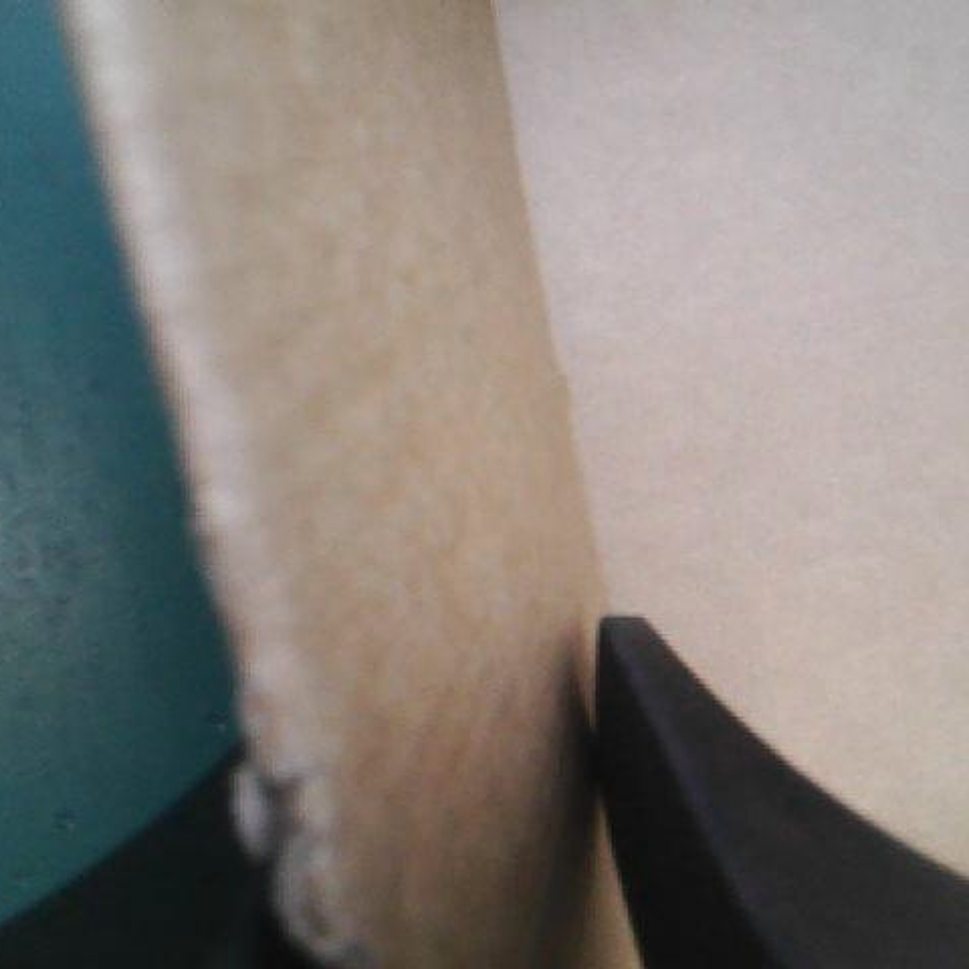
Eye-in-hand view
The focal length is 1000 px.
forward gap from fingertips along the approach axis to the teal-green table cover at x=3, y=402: 4.4 cm
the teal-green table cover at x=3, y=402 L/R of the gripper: left
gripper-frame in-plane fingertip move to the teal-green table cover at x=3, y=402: 7.3 cm to the left; 2.3 cm up
